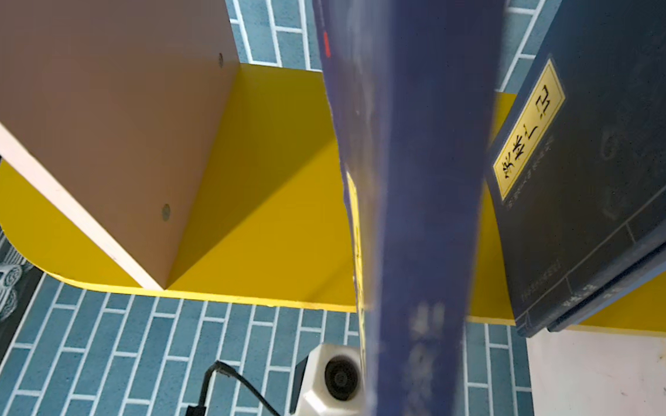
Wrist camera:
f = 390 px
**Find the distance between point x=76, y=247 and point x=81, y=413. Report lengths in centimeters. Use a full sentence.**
Going straight from point x=76, y=247 to point x=81, y=413 covers 49.2 cm.

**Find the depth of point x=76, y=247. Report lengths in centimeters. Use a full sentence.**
From the lens, point x=76, y=247 is about 28.1 cm away.

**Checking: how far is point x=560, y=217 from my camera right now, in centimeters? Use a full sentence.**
Point x=560, y=217 appears at a camera distance of 19.7 cm.

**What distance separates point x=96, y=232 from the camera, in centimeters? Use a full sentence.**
The depth of point x=96, y=232 is 20.4 cm.

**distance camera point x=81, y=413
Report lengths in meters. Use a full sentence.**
Seen from the camera, point x=81, y=413 lies at a depth of 0.640 m.

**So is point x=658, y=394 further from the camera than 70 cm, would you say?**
No.

